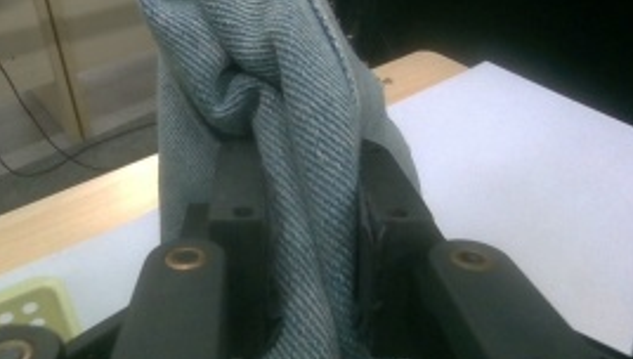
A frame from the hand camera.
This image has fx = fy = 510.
the denim cloth at pixel [270, 86] to the surface at [381, 22] straight line	62.7in
the denim cloth at pixel [270, 86] distance from viewpoint	3.9in
shallower of the surface at [485, 277] and the surface at [121, 69]	The surface at [485, 277]
distance camera to the surface at [499, 242]	18.9in
depth to the surface at [289, 41]	3.6in
